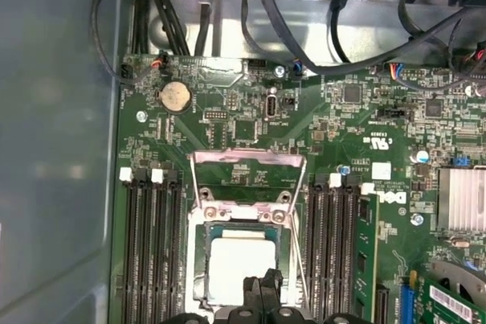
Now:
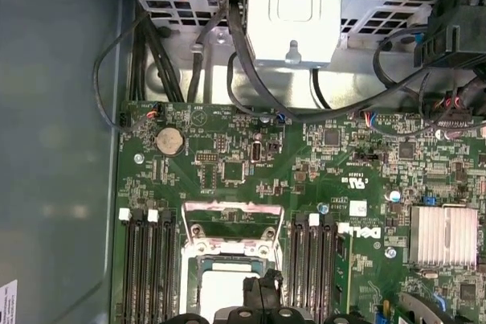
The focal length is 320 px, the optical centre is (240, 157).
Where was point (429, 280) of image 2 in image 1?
[459, 249]
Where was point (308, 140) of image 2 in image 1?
[327, 96]
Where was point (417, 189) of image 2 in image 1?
[445, 150]
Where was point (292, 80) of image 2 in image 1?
[308, 35]
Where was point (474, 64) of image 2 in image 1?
out of view
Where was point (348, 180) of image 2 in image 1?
[370, 140]
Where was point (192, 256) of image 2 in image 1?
[200, 223]
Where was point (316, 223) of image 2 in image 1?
[338, 184]
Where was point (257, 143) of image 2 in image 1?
[272, 97]
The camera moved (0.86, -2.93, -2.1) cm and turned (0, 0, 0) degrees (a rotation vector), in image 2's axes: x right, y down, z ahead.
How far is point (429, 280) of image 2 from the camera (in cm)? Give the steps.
Same point in image 1: (459, 249)
Lens distortion: small
With the camera's turn undone = (459, 249) rotated by (0, 0, 0) degrees = (459, 249)
Parallax in y = 249 - 280 = -31 px
Pixels from centre = 249 - 157 = 92 px
Depth = (focal length · move down - pixels from centre · move ahead) / parallax = (320 · (-2.93) - 92 · (-2.1)) / (-31) = (-937.6 - (-193.2)) / (-31) = -744.4 / (-31) = 24.0 cm
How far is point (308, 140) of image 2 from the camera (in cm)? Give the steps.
Same point in image 1: (327, 96)
Lens distortion: small
With the camera's turn undone = (327, 96) rotated by (0, 0, 0) degrees = (327, 96)
Parallax in y = 96 - 140 = -44 px
Pixels from centre = 96 - 157 = -61 px
Depth = (focal length · move down - pixels from centre · move ahead) / parallax = (320 · (-2.93) - (-61) · (-2.1)) / (-44) = (-937.6 - 128.1) / (-44) = -1065.7 / (-44) = 24.2 cm
